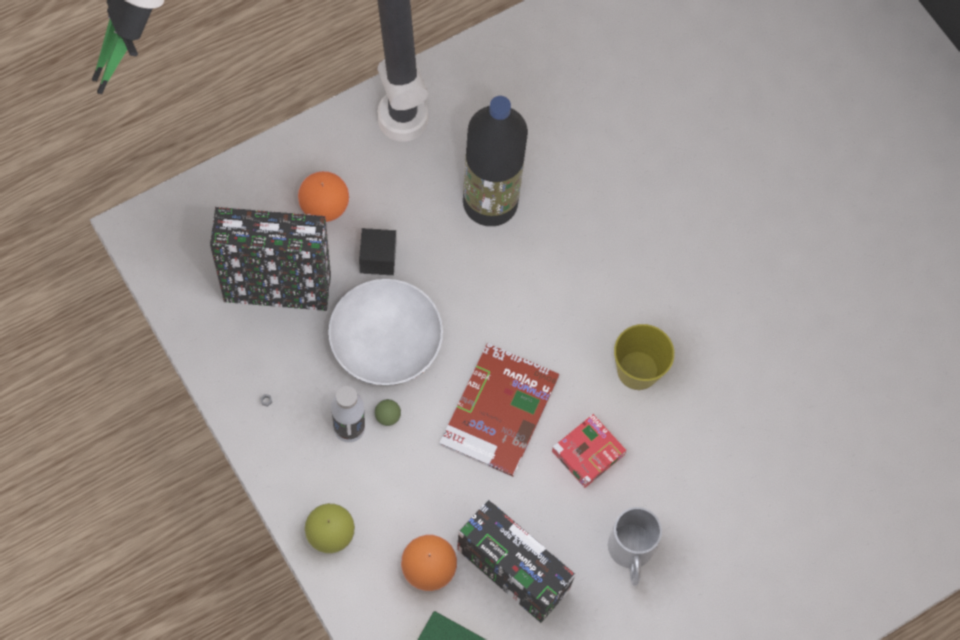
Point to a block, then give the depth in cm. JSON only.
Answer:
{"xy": [377, 251], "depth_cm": 269.1}

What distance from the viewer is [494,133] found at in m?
2.530

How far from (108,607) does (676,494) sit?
1.134 m

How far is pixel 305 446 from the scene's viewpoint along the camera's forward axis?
2.626 metres

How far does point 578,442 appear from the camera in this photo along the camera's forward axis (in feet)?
8.585

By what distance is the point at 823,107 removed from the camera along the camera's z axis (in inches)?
113.24

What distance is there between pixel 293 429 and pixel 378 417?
0.427ft

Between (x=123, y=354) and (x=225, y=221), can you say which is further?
(x=123, y=354)

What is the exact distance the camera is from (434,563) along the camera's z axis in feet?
8.178

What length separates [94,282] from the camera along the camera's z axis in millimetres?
3409

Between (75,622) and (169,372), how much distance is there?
1.628 feet

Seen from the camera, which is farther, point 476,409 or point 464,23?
point 464,23

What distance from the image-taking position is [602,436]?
2.622 m

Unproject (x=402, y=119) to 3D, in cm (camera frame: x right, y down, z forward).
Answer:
(-12.2, -31.5, 278.5)

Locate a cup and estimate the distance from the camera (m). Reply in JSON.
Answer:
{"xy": [643, 355], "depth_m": 2.697}

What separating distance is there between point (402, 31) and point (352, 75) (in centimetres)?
107.6

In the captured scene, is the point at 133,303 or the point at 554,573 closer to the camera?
the point at 554,573

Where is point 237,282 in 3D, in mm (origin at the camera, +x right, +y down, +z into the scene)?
(-360, -56, 2630)

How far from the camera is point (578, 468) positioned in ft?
8.536
